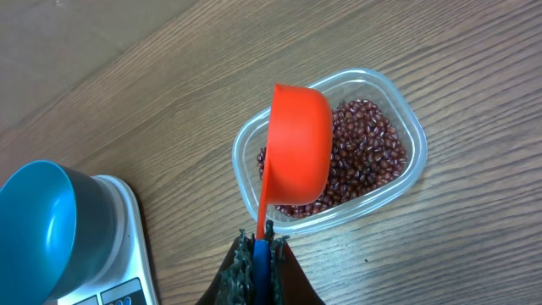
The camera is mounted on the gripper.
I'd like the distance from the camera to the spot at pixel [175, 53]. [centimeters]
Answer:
43.3 cm
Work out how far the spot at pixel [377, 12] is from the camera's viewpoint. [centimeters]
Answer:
32.4 cm
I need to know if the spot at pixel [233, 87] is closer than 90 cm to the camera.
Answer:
Yes
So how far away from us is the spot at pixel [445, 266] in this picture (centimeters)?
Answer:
24.4 cm
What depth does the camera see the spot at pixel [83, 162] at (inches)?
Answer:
17.9 in
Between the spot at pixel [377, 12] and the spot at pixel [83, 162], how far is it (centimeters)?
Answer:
49.1 cm
